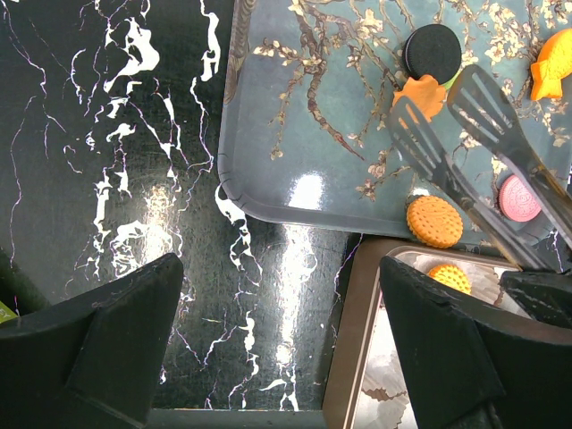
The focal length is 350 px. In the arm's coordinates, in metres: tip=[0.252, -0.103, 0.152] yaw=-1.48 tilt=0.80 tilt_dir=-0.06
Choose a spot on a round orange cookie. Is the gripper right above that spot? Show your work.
Round orange cookie: pixel (433, 221)
Where the gripper would land: (257, 227)
Gap right in the picture ≈ 0.140 m
Gap up in the picture ≈ 0.008 m
Picture right, in the arm's axes = (cos(yaw), sin(yaw)) = (cos(-1.48), sin(-1.48)) = (0.091, -0.996)
Picture up, in the arm's axes = (-sin(yaw), cos(yaw)) = (0.996, 0.091)
Move = gap right × picture right + gap up × picture up = 0.140 × (0.091, -0.996) + 0.008 × (0.996, 0.091) = (0.021, -0.139) m
Goal = tip + move = (0.252, -0.103) + (0.021, -0.139) = (0.273, -0.242) m
Distance to move = √(0.021² + (-0.139)²) = 0.141 m
Lined up (within 0.02 m)? 0.141 ≥ 0.02, so no
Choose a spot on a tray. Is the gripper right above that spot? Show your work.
Tray: pixel (307, 158)
Where the gripper would land: (257, 227)
Gap right in the picture ≈ 0.039 m
Gap up in the picture ≈ 0.058 m
Picture right, in the arm's axes = (cos(yaw), sin(yaw)) = (cos(-1.48), sin(-1.48)) = (0.091, -0.996)
Picture up, in the arm's axes = (-sin(yaw), cos(yaw)) = (0.996, 0.091)
Move = gap right × picture right + gap up × picture up = 0.039 × (0.091, -0.996) + 0.058 × (0.996, 0.091) = (0.061, -0.034) m
Goal = tip + move = (0.252, -0.103) + (0.061, -0.034) = (0.313, -0.137) m
Distance to move = √(0.061² + (-0.034)²) = 0.070 m
Lined up (within 0.02 m)? 0.070 ≥ 0.02, so no
